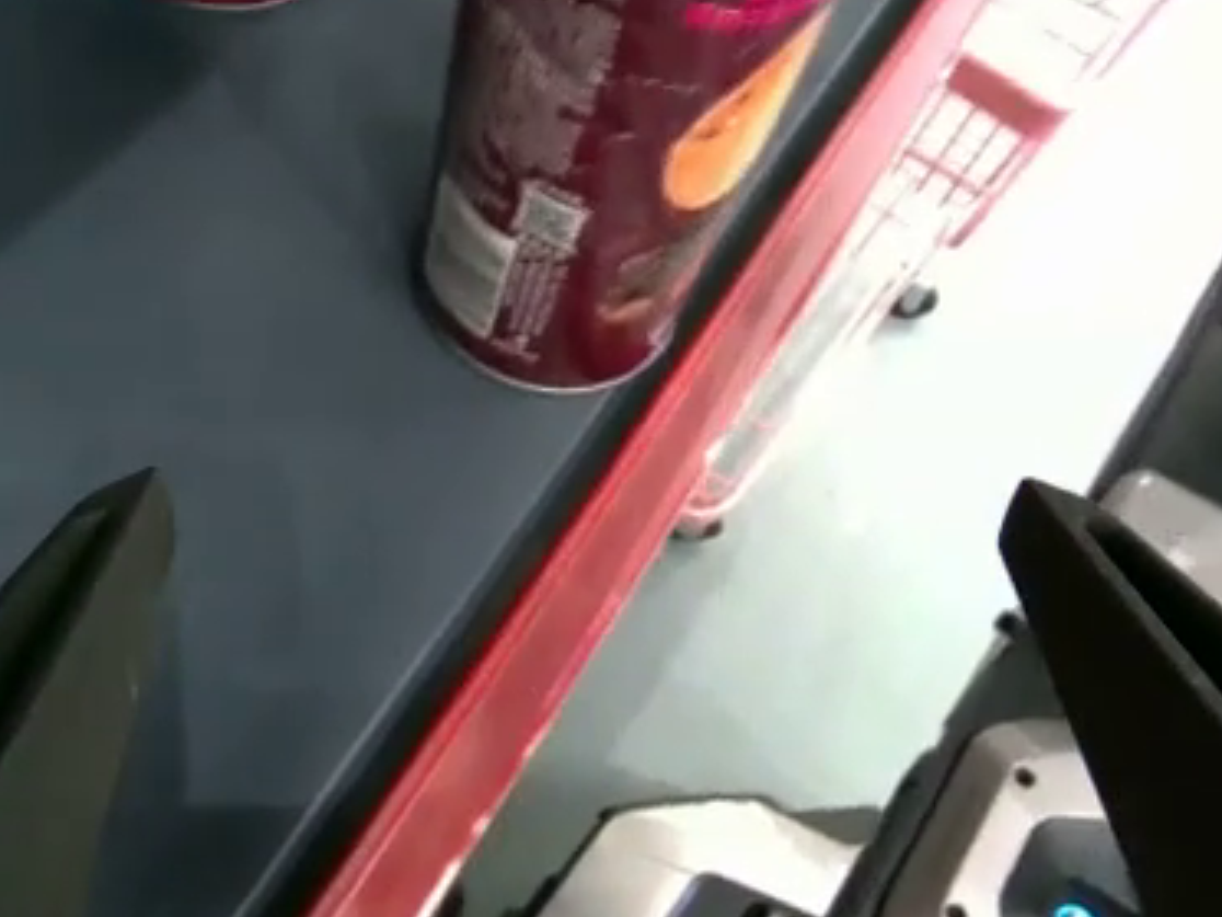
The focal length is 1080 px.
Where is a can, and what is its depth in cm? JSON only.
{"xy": [635, 50], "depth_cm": 17.6}
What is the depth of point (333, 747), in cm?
21.8
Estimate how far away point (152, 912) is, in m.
0.201
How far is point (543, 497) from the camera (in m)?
0.249
